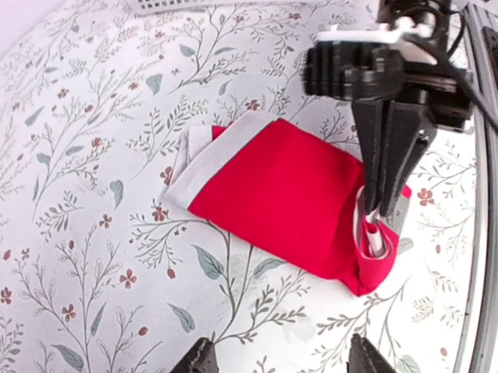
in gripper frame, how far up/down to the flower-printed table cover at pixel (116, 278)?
58 mm down
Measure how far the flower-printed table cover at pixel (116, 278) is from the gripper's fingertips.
172 mm
